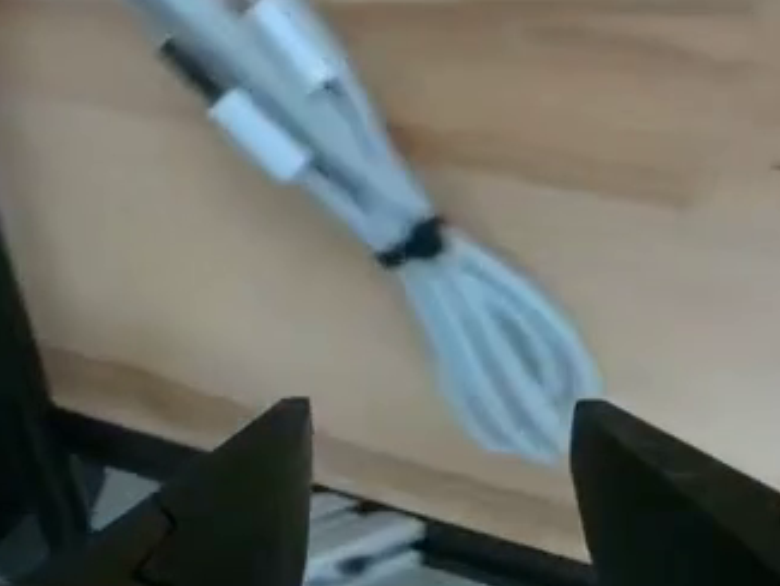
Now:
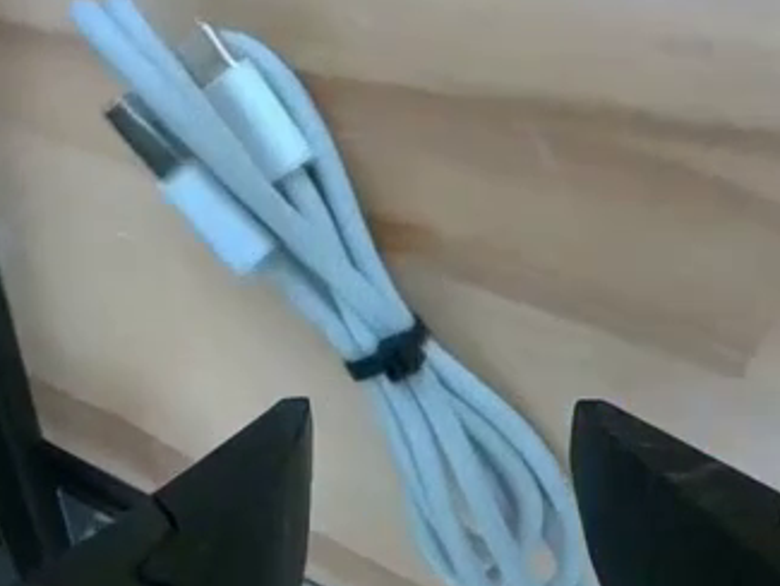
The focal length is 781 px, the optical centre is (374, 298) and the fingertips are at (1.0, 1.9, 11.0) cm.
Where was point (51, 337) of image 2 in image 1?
[62, 301]
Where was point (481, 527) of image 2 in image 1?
[512, 385]
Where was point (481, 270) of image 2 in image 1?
[474, 155]
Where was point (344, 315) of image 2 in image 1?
[370, 212]
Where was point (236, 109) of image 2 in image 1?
[266, 39]
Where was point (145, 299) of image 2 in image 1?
[158, 242]
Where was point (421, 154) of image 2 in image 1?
[414, 62]
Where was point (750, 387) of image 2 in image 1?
[698, 216]
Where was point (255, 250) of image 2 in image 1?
[295, 161]
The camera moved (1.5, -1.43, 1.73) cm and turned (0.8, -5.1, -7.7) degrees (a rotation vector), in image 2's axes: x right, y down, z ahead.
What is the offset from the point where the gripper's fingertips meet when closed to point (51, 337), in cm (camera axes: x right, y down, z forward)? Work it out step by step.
In image 1: (62, 301)
Lens distortion: small
Corrected for the turn = (62, 301) rotated by (-0.8, 5.1, 7.7) degrees = (141, 276)
Parallax in x = 141 - 51 = 90 px
Pixels from centre = 141 - 374 = -233 px
Depth = (focal length * move right - pixels from centre * move ahead) / parallax = (781 * 1.5 - (-233) * 1.73) / 90 = (1171.5 - (-403.09)) / 90 = 1574.59 / 90 = 17.5 cm
Right of the camera = (x - centre x) * depth / focal length = (51 - 374) * 17.5 / 781 = -7.2 cm
Down from the camera = (y - centre y) * depth / focal length = (337 - 298) * 17.5 / 781 = 0.9 cm
From the fingertips = (right, down, depth) - fingertips = (-7.2, 0.9, 17.5) - (1.0, 1.9, 11.0) = (-8.2, -1.0, 6.5) cm
Would closing now pinch that exact spot? no
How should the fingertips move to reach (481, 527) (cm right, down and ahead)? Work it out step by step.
In image 1: (512, 385)
Lens distortion: small
Corrected for the turn = (512, 385) rotated by (-0.8, 5.1, 7.7) degrees = (571, 421)
Parallax in y = 421 - 527 = -106 px
Pixels from centre = 421 - 298 = 123 px
Depth = (focal length * move down - pixels from centre * move ahead) / parallax = (781 * (-1.43) - 123 * 1.73) / (-106) = (-1116.83 - 212.79) / (-106) = -1329.62 / (-106) = 12.5 cm
Right of the camera = (x - centre x) * depth / focal length = (481 - 374) * 12.5 / 781 = 1.7 cm
Down from the camera = (y - centre y) * depth / focal length = (527 - 298) * 12.5 / 781 = 3.7 cm
From the fingertips = (right, down, depth) - fingertips = (1.7, 3.7, 12.5) - (1.0, 1.9, 11.0) = (0.7, 1.8, 1.5) cm
Would closing now pinch that exact spot? no
